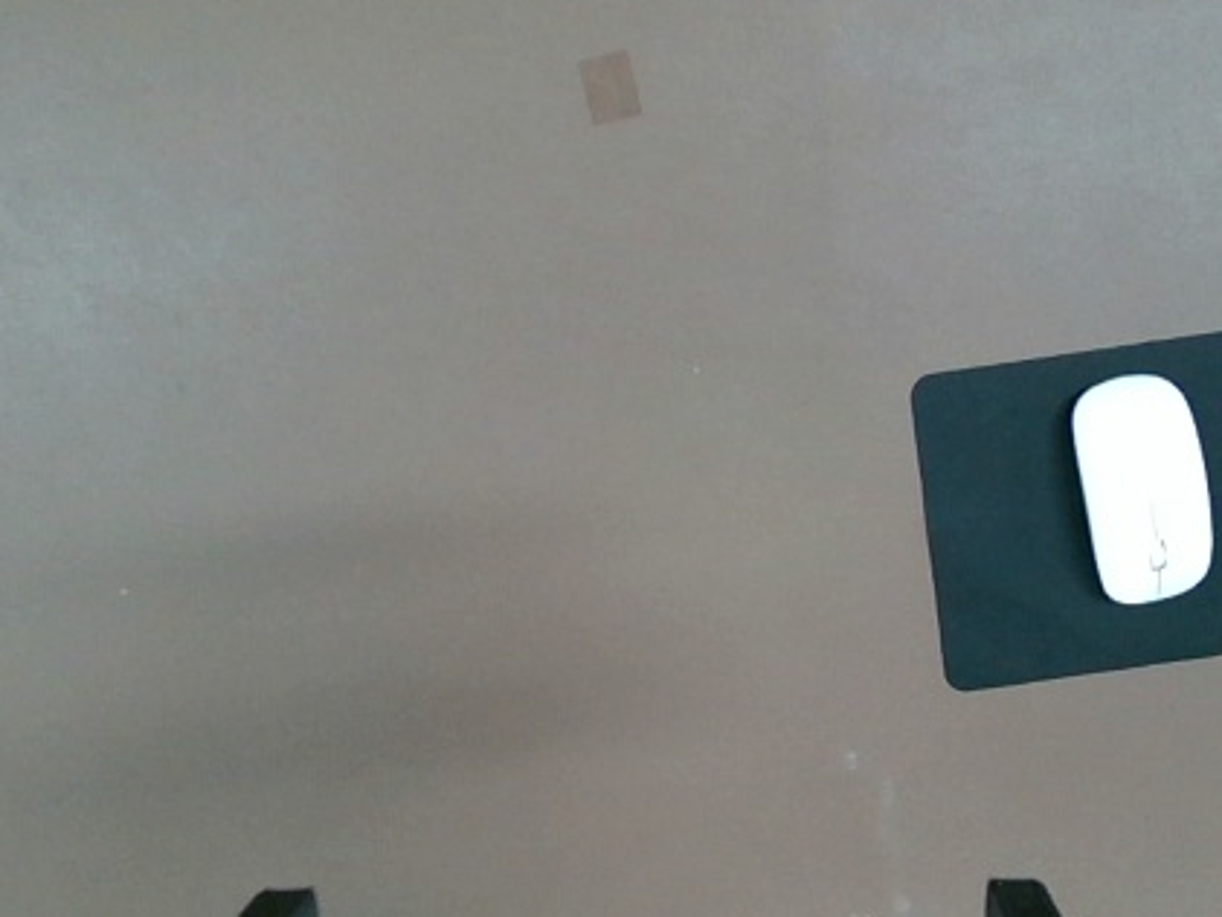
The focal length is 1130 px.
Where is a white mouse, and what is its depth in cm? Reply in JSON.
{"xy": [1136, 430], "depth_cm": 53.1}
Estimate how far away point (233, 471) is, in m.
0.553
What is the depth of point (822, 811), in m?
0.583
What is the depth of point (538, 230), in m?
0.532
